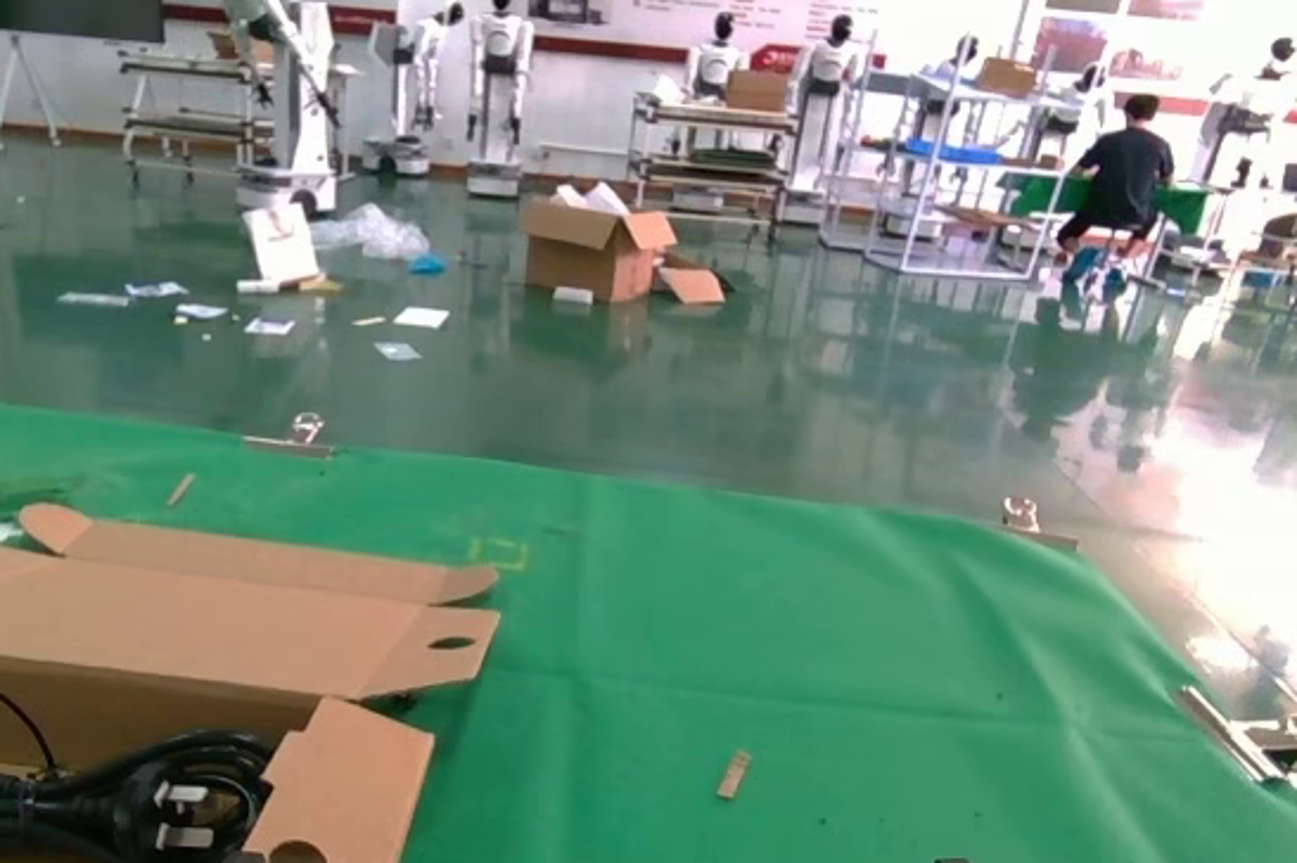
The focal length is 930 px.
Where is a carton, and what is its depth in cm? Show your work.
Position in the image: (598, 252)
Endpoints: (530, 246), (653, 259)
Size in the image = √((653 − 530)² + (259 − 246)²) = 124 px
Actual size ≈ 57.4 cm
Distance = focal length × actual size ÷ size in the image = 930 × 57.4 ÷ 124 = 430.5 cm
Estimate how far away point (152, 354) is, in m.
3.240
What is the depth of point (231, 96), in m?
5.707
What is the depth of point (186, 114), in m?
5.686
